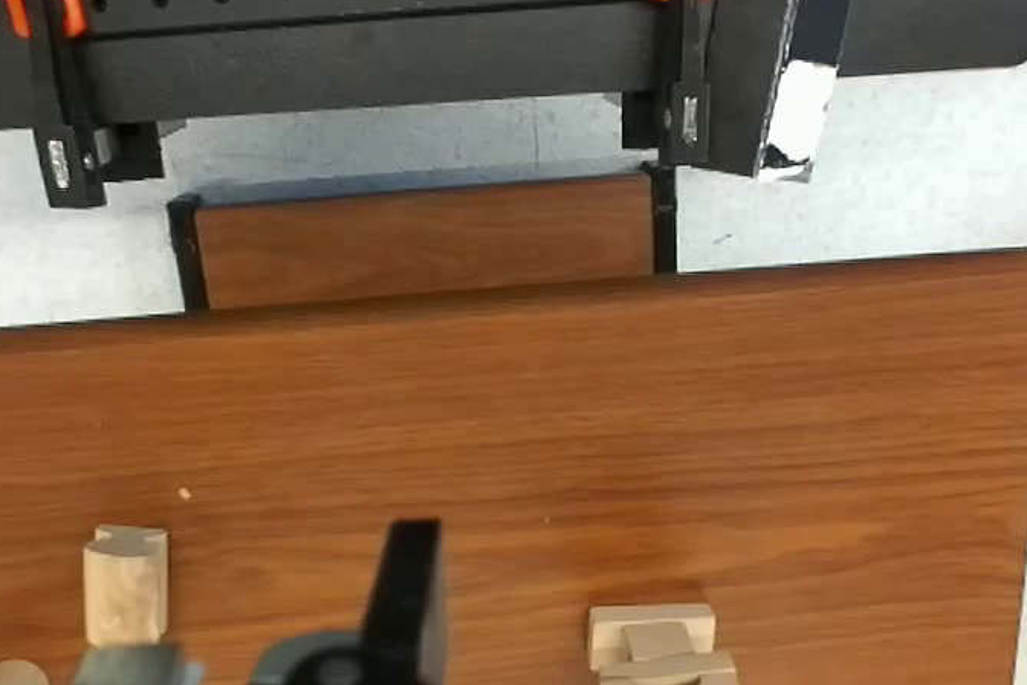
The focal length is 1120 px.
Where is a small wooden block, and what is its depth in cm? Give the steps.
Location: (126, 557)
Edges: (84, 586), (167, 586)
Size in pixels = 167 - 84 = 83 px
True size ≈ 3.6 cm
Distance = focal length · true size / size in pixels = 1120 · 3.6 / 83 = 48.6 cm
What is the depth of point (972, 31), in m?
0.558
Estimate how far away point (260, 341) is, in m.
0.495
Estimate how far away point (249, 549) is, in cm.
53.2
